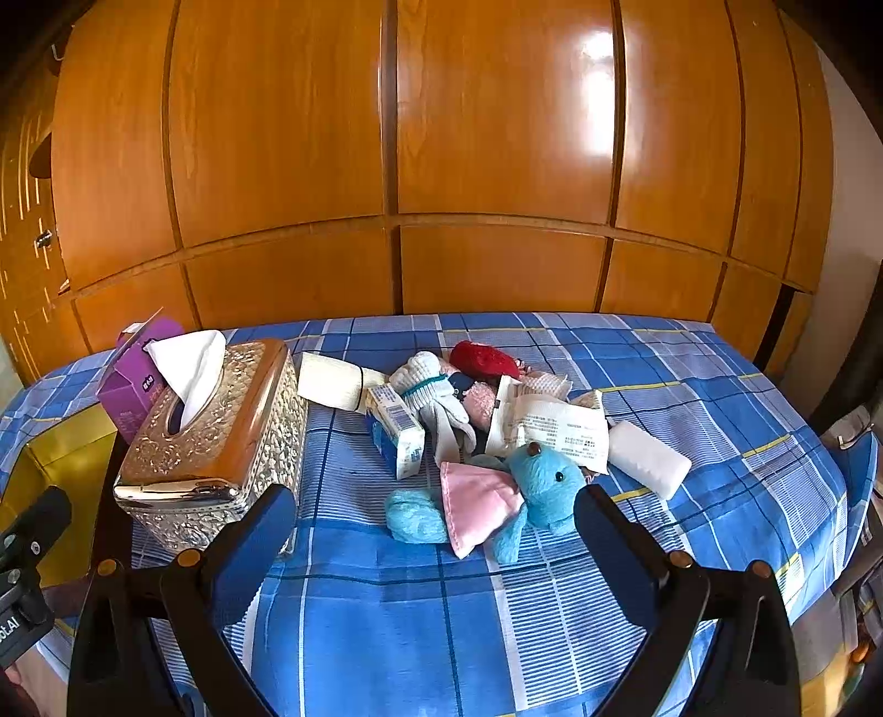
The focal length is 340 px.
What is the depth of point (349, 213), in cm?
45.9
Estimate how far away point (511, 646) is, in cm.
16.5
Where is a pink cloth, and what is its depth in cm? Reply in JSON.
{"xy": [479, 499], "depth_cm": 23.0}
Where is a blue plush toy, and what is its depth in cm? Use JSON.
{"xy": [547, 476], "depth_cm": 21.8}
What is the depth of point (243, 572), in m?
0.068
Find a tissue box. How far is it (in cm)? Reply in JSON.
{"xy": [191, 481], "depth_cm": 14.9}
